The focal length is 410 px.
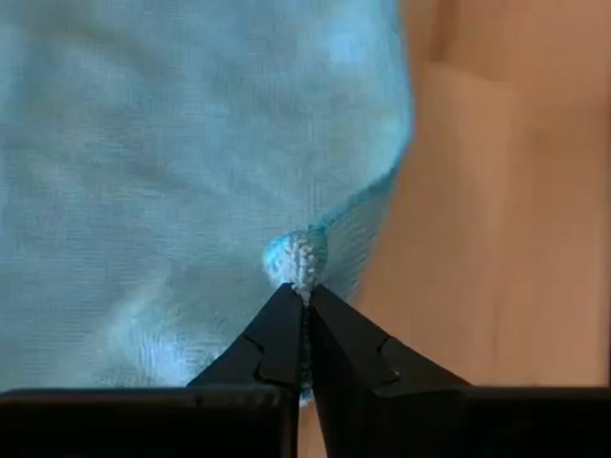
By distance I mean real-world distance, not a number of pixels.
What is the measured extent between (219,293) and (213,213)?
2.9cm

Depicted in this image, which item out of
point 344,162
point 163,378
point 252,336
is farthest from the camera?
point 344,162

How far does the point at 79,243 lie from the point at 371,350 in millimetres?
112

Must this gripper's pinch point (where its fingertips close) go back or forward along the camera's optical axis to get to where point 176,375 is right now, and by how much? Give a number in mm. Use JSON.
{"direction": "forward", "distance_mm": 23}

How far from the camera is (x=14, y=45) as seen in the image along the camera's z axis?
13.8 cm

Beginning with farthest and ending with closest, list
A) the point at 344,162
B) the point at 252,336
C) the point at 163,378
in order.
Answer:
the point at 344,162, the point at 163,378, the point at 252,336

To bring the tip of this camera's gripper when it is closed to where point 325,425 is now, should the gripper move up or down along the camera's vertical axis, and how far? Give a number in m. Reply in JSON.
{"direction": "down", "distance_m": 0.020}

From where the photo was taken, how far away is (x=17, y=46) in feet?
0.453

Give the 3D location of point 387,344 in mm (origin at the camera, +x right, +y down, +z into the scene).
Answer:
(14, 20, 73)

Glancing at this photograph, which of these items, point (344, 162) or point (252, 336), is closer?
point (252, 336)

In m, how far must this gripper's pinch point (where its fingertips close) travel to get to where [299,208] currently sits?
0.052

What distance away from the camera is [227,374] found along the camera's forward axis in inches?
2.35

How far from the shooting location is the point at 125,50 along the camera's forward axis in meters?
0.149

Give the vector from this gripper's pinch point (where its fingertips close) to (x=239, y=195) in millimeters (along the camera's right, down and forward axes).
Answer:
(-25, -33, 42)

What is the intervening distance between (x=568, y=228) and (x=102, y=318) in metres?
0.192

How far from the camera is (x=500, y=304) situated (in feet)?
0.563

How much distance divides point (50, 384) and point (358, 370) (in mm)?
116

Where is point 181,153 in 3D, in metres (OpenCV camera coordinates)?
(-0.046, -0.028, 0.150)

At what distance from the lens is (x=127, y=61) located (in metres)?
0.149

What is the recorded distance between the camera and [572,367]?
0.574ft

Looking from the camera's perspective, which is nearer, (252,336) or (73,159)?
(252,336)

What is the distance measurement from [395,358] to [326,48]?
13.5 centimetres

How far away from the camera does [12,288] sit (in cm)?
13.0

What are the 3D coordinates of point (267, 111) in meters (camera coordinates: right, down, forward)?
(-0.015, -0.046, 0.160)

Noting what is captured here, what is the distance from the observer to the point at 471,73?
7.54 inches

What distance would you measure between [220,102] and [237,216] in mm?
45

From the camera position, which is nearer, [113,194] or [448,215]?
[113,194]
